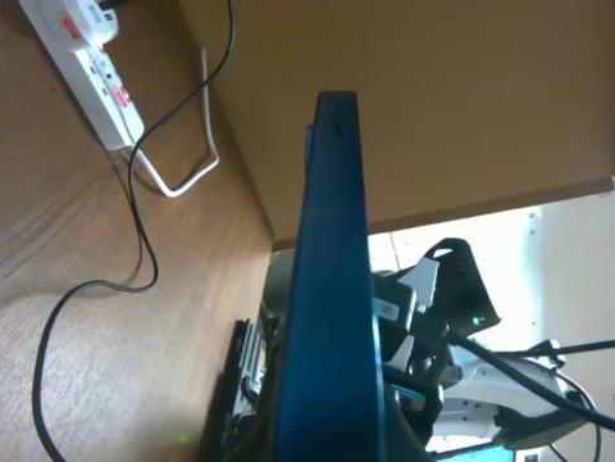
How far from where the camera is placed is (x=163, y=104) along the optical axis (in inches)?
24.39

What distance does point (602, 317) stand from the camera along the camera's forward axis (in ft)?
10.079

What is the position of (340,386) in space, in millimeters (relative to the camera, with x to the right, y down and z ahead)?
(6, 26, 70)

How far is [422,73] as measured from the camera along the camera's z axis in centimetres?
75.7

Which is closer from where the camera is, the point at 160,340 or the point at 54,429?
the point at 54,429

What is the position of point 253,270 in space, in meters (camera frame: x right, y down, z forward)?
(-0.103, 0.076, 0.816)

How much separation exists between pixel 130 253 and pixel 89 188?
3.21 inches

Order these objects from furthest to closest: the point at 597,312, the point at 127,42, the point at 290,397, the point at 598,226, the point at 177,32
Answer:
1. the point at 597,312
2. the point at 598,226
3. the point at 177,32
4. the point at 127,42
5. the point at 290,397

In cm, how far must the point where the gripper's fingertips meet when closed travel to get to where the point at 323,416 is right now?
2.9

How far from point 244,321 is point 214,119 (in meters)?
0.374

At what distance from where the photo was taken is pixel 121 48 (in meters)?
0.547

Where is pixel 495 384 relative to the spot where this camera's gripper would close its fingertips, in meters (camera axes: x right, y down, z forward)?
(0.168, 0.109, 0.277)

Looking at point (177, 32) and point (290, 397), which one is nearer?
point (290, 397)

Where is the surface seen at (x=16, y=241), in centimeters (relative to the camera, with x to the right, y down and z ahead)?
(-22.7, 0.9, 34.4)

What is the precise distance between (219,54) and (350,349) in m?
0.824

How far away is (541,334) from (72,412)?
366.4 centimetres

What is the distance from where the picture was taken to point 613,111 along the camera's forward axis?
745 mm

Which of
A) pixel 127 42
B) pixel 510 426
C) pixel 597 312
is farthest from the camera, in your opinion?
pixel 597 312

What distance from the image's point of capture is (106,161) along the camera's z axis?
1.550 ft

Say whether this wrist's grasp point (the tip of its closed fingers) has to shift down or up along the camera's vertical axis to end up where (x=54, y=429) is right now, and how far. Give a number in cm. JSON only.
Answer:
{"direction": "down", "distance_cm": 11.9}

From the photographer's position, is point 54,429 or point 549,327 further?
point 549,327

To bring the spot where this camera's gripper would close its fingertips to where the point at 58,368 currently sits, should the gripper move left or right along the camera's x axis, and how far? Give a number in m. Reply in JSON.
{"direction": "left", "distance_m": 0.209}

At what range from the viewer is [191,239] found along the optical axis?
0.615 metres

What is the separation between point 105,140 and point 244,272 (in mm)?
362

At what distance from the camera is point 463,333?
28.2 cm

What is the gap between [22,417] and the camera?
31.6 cm

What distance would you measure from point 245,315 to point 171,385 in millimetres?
253
